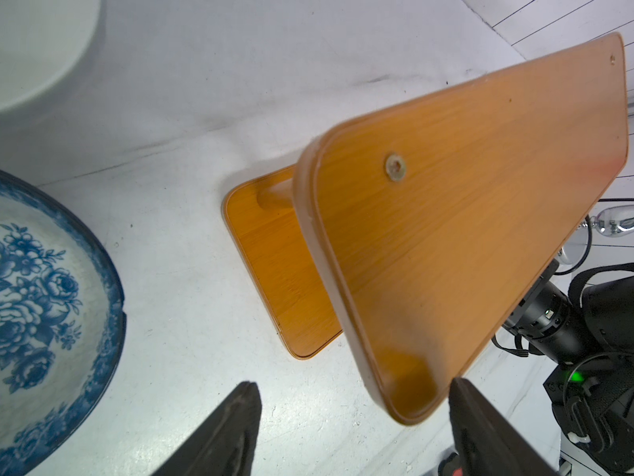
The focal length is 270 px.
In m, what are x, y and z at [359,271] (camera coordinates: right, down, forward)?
(0.013, 0.009, 0.075)

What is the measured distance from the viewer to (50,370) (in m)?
0.144

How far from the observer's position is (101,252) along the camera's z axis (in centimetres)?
12.0

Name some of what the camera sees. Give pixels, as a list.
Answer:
- blue-and-white bowl [15,308]

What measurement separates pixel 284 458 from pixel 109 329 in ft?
0.561

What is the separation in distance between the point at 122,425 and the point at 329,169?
0.198 metres

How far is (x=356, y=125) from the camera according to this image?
7.2cm

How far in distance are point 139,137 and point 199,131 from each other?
0.033 meters

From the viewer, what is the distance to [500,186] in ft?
0.347

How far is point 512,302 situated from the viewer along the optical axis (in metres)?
0.114

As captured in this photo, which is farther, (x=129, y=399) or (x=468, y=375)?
(x=468, y=375)

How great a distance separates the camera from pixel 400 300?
8.2 centimetres

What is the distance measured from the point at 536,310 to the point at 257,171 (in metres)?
0.252

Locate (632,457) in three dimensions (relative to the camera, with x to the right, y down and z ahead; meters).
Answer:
(0.241, 0.157, 0.175)

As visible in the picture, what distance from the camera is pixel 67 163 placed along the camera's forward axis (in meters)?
0.158

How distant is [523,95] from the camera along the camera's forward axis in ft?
0.369

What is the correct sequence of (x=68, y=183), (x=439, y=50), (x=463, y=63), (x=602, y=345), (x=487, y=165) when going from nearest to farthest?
(x=487, y=165)
(x=68, y=183)
(x=602, y=345)
(x=439, y=50)
(x=463, y=63)
